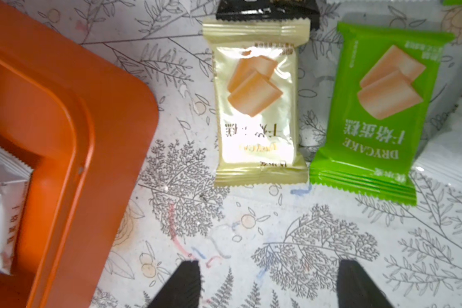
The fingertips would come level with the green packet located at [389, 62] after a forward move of 6.7 centimetres.
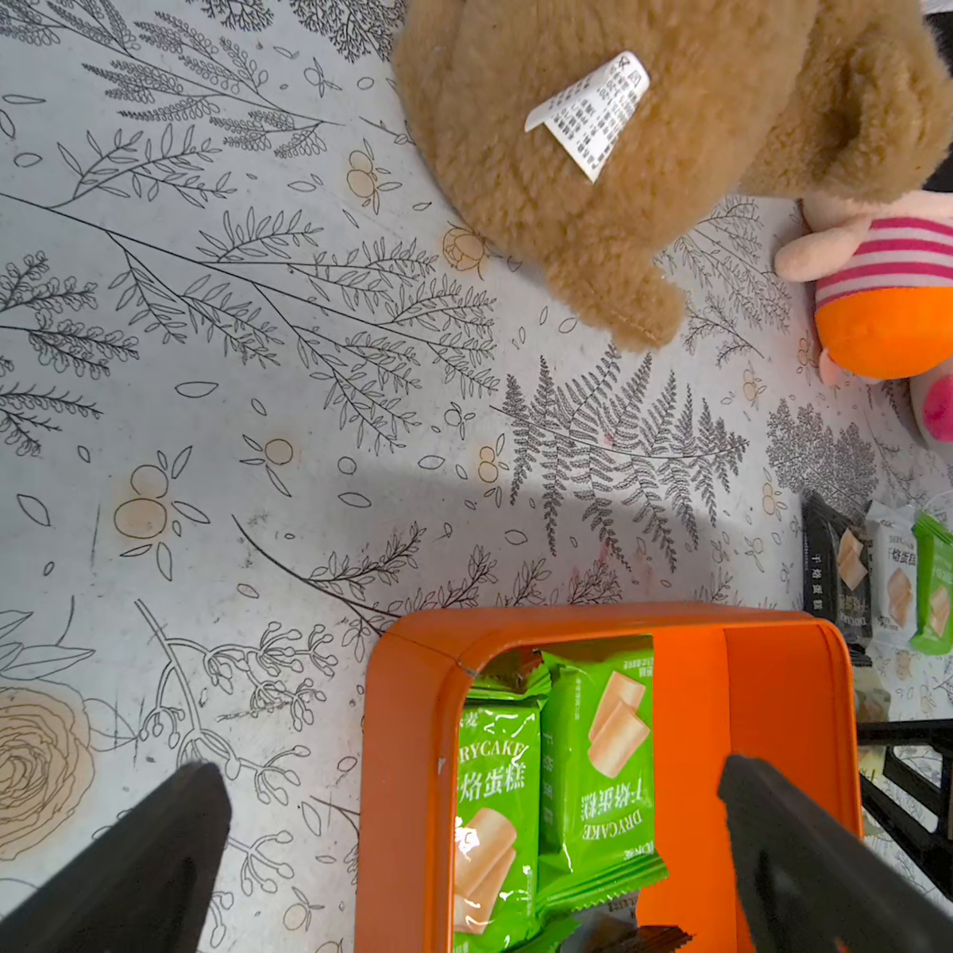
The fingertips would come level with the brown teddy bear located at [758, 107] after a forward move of 11.9 centimetres.
